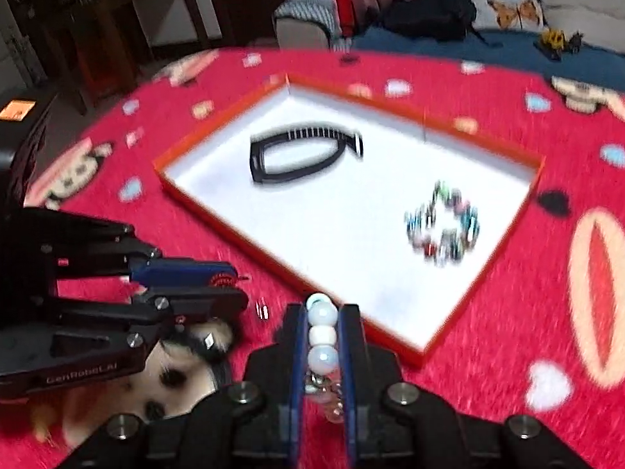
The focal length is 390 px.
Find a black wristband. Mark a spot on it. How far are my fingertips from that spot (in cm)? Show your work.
Where the fingertips would meet: pixel (329, 325), depth ≈ 12.9 cm
Black wristband: pixel (311, 129), depth ≈ 37.7 cm
Forward = object depth - fingertip depth = 37.7 - 12.9 = 24.8 cm
Right of the fingertips ≈ -1.6 cm
Down from the fingertips ≈ -12.1 cm
Total distance = √(forward² + right² + down²) = √(24.8² + (-1.6)² + (-12.1)²) = 27.6 cm
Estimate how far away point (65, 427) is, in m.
0.207
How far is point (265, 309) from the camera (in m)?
0.262
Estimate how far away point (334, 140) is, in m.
0.372
